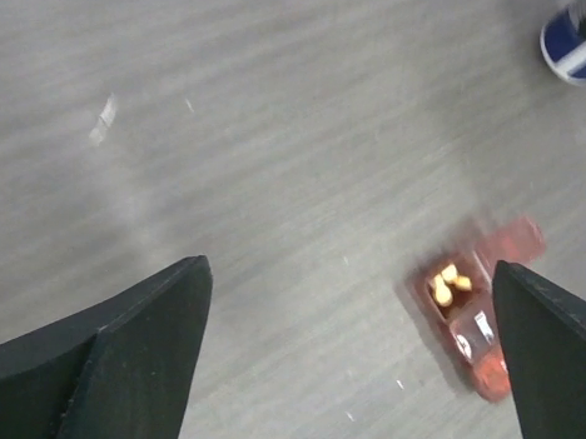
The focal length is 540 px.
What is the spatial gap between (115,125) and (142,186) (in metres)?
0.033

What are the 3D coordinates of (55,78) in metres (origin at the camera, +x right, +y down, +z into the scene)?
(-0.115, -0.069, 0.276)

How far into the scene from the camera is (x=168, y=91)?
11.45 inches

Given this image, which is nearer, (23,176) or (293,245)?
(23,176)

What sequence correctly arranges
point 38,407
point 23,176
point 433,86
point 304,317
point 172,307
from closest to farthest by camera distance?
point 38,407 < point 172,307 < point 23,176 < point 304,317 < point 433,86

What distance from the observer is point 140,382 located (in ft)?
0.350

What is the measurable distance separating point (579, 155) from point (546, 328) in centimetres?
31.6

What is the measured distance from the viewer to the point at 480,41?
35.1 centimetres

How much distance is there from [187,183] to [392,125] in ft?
0.417

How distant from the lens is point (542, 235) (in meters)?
0.352

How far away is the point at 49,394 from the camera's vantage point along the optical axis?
3.03 inches

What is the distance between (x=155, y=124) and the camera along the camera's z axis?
287 mm

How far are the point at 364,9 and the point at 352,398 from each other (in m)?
0.232

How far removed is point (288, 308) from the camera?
0.978 feet

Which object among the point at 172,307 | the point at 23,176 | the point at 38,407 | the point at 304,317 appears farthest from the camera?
the point at 304,317

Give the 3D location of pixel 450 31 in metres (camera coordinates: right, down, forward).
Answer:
(0.104, -0.125, 0.345)

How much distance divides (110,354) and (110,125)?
0.685 ft

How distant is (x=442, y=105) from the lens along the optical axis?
0.338m

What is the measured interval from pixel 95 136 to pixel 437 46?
0.699ft

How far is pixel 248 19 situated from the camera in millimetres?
307

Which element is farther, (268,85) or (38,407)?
(268,85)

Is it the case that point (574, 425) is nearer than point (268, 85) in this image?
Yes

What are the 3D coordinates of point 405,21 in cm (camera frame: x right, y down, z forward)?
(7.2, -12.7, 33.6)
